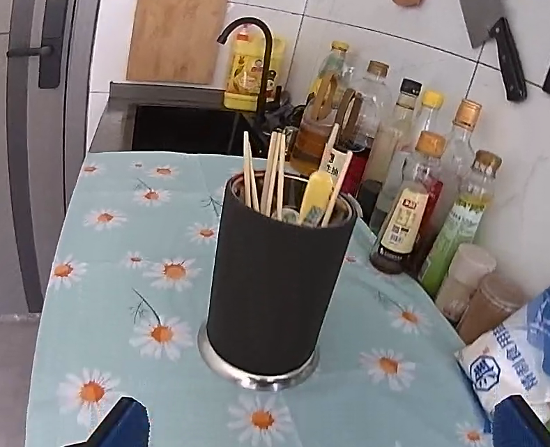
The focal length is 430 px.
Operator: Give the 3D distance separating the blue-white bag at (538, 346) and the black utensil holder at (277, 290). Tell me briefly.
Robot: About 28.3 centimetres, straight-line.
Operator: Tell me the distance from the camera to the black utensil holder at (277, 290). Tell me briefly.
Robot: About 32.6 centimetres.
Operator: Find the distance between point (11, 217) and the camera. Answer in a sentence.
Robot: The depth is 128.7 centimetres.
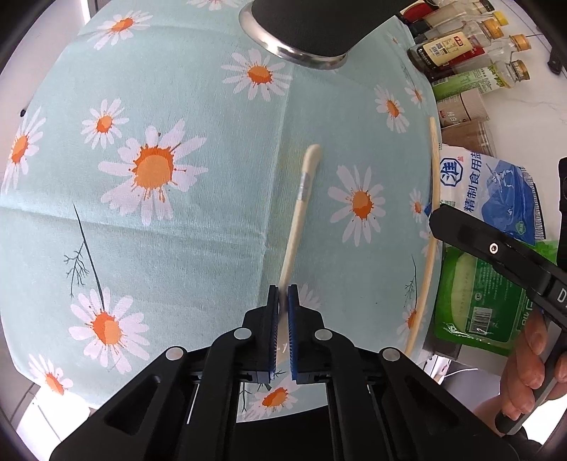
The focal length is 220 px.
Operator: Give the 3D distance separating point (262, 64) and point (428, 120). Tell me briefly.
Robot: About 24.8 centimetres, straight-line.
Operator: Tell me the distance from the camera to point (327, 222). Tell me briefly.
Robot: About 15.9 centimetres.
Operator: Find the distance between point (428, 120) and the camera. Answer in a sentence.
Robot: The depth is 23.3 centimetres.
